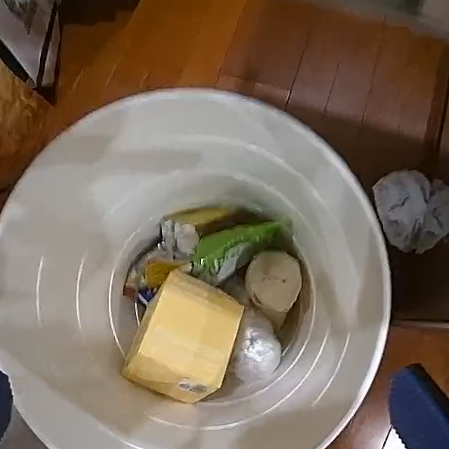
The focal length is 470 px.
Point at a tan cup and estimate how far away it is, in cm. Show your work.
Pixel: (274, 281)
Endpoints: (257, 308), (289, 254)
Size in pixels = sqrt((289 - 257)**2 + (308 - 254)**2) = 63 px
True size ~ 6.0 cm
Depth = focal length * true size / size in pixels = 470 * 6.0 / 63 = 44.8 cm
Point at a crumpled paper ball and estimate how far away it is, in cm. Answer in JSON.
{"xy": [416, 209], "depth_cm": 70.6}
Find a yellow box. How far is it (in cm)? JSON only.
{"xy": [185, 342], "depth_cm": 38.4}
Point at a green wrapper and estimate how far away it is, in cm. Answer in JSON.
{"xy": [234, 243], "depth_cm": 43.2}
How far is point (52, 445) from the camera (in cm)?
29.0
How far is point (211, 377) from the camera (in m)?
0.38
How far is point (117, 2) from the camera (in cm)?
91.2
